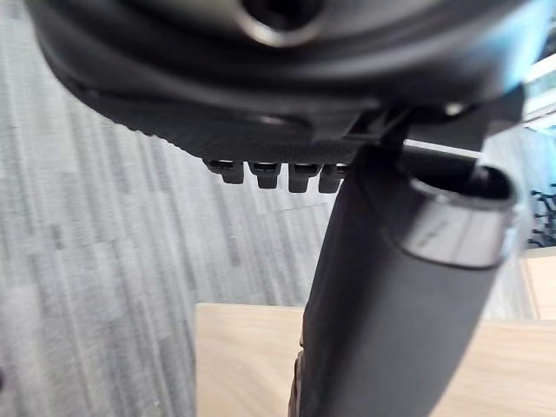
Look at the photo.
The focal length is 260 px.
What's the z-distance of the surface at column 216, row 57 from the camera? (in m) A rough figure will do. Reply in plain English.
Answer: The distance from the camera to the surface at column 216, row 57 is 0.04 m.
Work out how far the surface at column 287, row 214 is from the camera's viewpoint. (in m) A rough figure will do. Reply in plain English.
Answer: The surface at column 287, row 214 sits 0.83 m from the camera.
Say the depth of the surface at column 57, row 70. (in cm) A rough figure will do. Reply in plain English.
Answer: The camera is separated from the surface at column 57, row 70 by 5 cm.
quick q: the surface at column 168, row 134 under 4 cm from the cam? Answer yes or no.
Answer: No.
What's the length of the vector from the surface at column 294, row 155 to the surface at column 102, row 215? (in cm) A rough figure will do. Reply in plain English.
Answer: The Euclidean distance from the surface at column 294, row 155 to the surface at column 102, row 215 measures 59 cm.
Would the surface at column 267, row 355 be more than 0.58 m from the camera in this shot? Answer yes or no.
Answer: No.
